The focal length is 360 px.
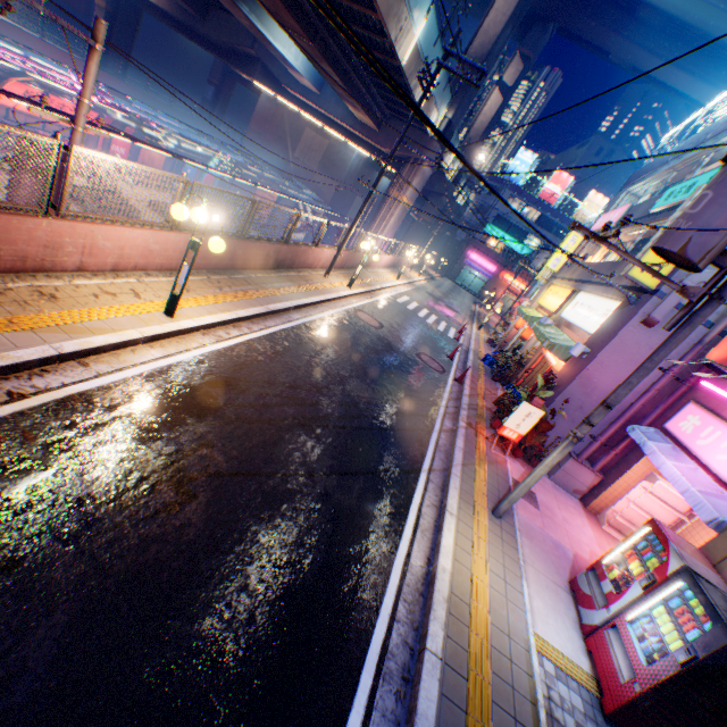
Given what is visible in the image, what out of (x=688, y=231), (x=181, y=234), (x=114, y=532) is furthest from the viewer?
(x=181, y=234)

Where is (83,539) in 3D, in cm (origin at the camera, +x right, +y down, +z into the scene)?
(-282, 177, 366)

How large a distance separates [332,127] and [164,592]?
32.9 metres

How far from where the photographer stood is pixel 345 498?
20.0 feet

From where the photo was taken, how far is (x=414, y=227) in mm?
39719

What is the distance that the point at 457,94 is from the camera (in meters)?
25.1

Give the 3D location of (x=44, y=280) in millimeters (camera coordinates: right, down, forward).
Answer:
(-5413, -1418, 6176)

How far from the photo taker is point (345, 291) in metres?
16.4

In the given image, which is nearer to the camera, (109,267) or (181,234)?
(109,267)

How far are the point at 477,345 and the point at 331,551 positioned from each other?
19.6m

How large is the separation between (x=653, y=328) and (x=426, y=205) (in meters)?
34.8

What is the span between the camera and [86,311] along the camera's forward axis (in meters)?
6.11

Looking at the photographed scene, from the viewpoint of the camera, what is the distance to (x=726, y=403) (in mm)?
8391

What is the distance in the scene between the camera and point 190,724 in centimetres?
301

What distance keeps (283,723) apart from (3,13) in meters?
12.9

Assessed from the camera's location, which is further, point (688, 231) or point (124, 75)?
point (124, 75)

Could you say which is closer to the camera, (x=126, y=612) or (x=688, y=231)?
(x=126, y=612)

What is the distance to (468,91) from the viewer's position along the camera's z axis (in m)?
25.0

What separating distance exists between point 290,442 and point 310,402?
151 cm

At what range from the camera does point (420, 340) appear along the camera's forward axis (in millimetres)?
17266

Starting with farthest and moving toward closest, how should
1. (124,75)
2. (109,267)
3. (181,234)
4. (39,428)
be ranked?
1. (124,75)
2. (181,234)
3. (109,267)
4. (39,428)

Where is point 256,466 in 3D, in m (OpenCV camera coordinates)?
(-1.66, 1.59, 5.62)

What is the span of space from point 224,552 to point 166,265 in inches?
273
